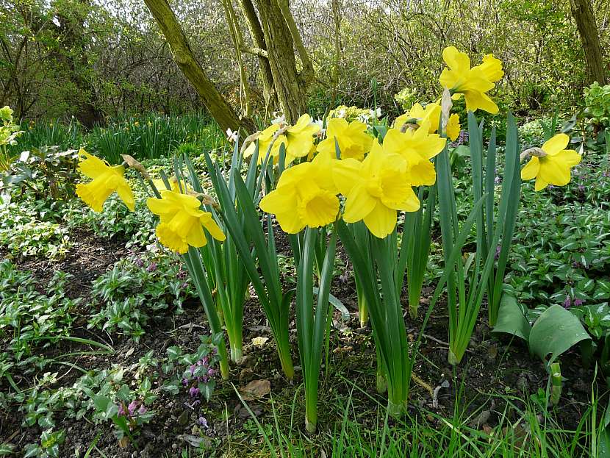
The distance from the camera to the daffodil flower at (375, 190) is 63 centimeters.
The distance from the camera to the spot at (472, 373) is 92 centimeters.
The distance from the camera to the spot at (306, 316) is 79 centimeters.
The distance from the camera to the spot at (474, 98) is 86 centimeters.
The distance from the camera to the spot at (322, 217) is 65 centimeters.
The real-world distance between the daffodil flower at (375, 190) and the spot at (472, 373) is approximately 45 centimeters.
The estimated distance from the spot at (322, 217) to the spot at (474, 98) is 37 centimeters.
